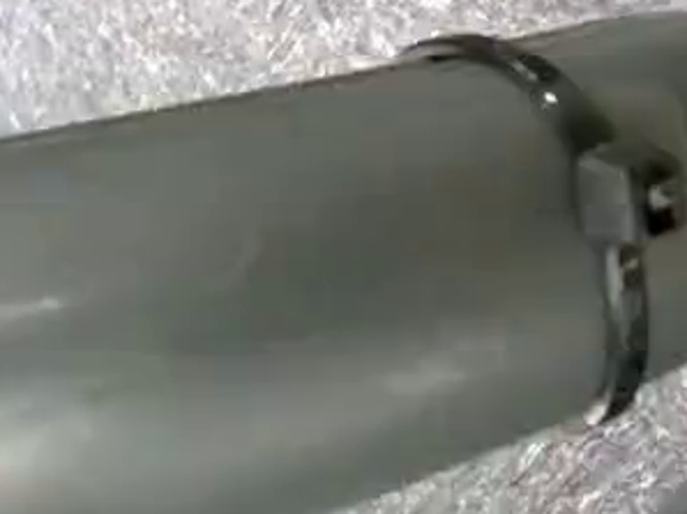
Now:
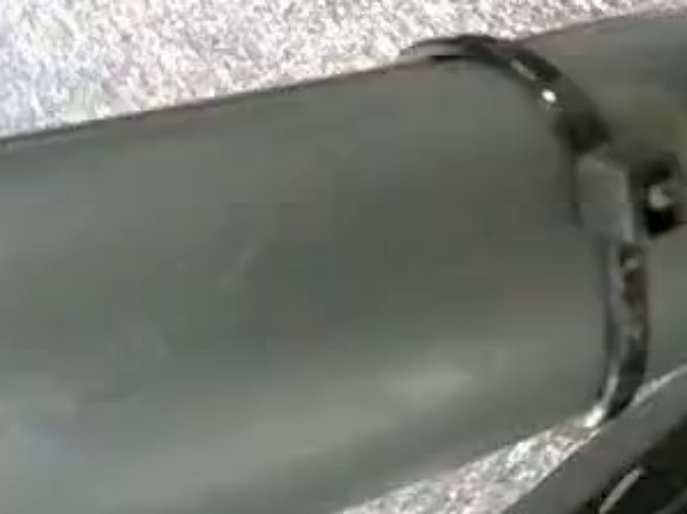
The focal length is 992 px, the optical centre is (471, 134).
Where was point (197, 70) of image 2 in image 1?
[182, 76]
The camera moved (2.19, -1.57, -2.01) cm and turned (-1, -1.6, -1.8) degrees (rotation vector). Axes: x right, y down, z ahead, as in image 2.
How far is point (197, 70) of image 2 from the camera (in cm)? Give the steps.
Match in image 1: (182, 76)
Lens distortion: small
With the camera's turn undone = (182, 76) rotated by (1, 1.6, 1.8) degrees = (214, 51)
Disparity in y = 51 - 70 = -19 px
Pixels from centre = 51 - 134 = -83 px
Depth = (focal length * move down - pixels from centre * move ahead) / disparity = (992 * (-1.57) - (-83) * (-2.01)) / (-19) = (-1557.44 - 166.83) / (-19) = -1724.27 / (-19) = 90.8 cm
